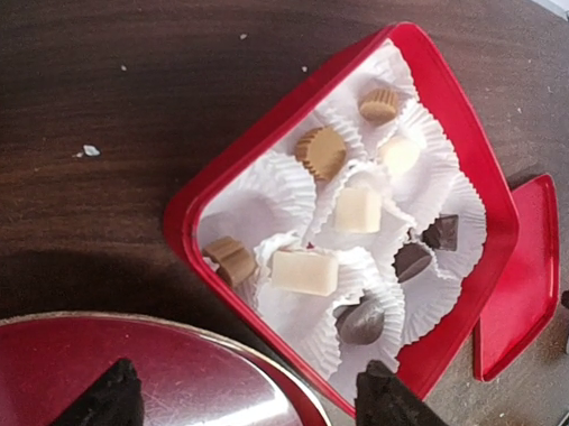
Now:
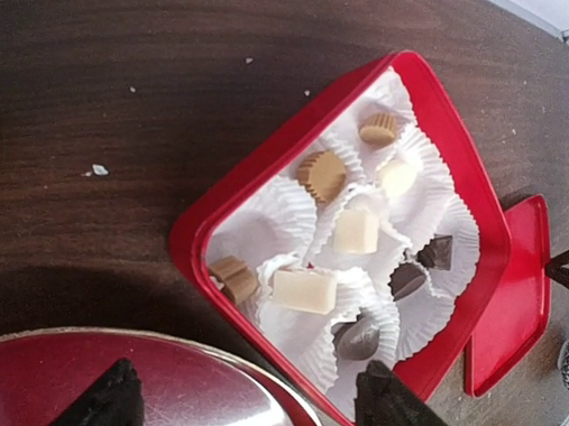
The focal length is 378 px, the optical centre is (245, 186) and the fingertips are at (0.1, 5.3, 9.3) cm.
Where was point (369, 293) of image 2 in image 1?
[373, 274]
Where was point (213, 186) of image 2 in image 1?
[208, 165]
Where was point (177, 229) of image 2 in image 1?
[171, 209]
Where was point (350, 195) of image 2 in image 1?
[351, 172]
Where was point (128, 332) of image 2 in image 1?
[123, 317]
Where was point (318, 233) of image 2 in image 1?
[317, 212]
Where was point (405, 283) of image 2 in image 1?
[410, 263]
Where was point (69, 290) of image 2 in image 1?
[62, 275]
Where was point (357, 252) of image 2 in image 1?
[359, 232]
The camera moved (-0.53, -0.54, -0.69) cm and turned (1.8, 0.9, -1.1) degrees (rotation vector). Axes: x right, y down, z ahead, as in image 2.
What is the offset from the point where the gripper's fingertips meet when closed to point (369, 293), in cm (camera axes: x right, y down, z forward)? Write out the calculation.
In image 1: (373, 274)
Lens distortion: small
Without the rotation = (373, 274) rotated by (-1.8, -0.9, 1.1) degrees = (366, 289)
Parallax in y = 289 - 293 = -4 px, too small to triangulate
Depth ≈ 22.3 cm
Right of the camera ≈ 7.8 cm
Down from the camera ≈ 6.7 cm
From the fingertips = (right, down, depth) - fingertips = (7.8, 6.7, 22.3) - (0.1, 5.3, 9.3) = (7.7, 1.4, 13.0) cm
Between the fingers? no
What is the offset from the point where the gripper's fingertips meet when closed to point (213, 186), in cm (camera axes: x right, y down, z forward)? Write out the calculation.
In image 1: (208, 165)
Lens distortion: small
Without the rotation = (208, 165) rotated by (-1.8, -0.9, 1.1) degrees = (202, 176)
Parallax in x = 202 - 213 = -11 px
Pixels from centre = 202 - 245 = -43 px
Depth = (focal length × move right - pixels from centre × move ahead) / parallax = (378 × (-0.53) - (-43) × (-0.69)) / (-11) = (-200.34 - 29.67) / (-11) = -230.01 / (-11) = 20.9 cm
Right of the camera = (x - centre x) × depth / focal length = (213 - 245) × 20.9 / 378 = -1.8 cm
Down from the camera = (y - centre y) × depth / focal length = (186 - 186) × 20.9 / 378 = 0.0 cm
From the fingertips = (right, down, depth) - fingertips = (-1.8, 0.0, 20.9) - (0.1, 5.3, 9.3) = (-1.9, -5.3, 11.6) cm
Between the fingers? no
